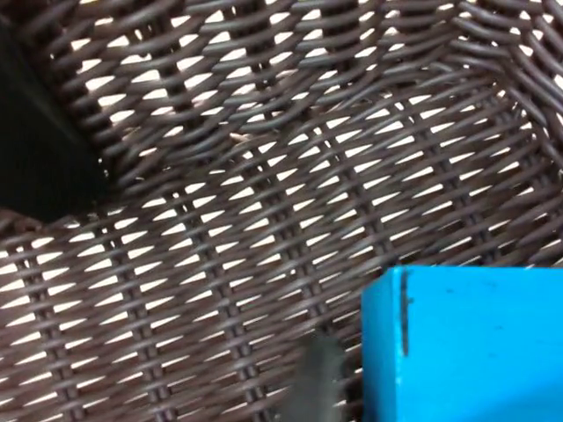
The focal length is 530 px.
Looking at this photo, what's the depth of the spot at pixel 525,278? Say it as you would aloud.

four inches

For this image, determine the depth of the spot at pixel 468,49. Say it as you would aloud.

six inches

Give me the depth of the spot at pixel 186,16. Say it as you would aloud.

five inches

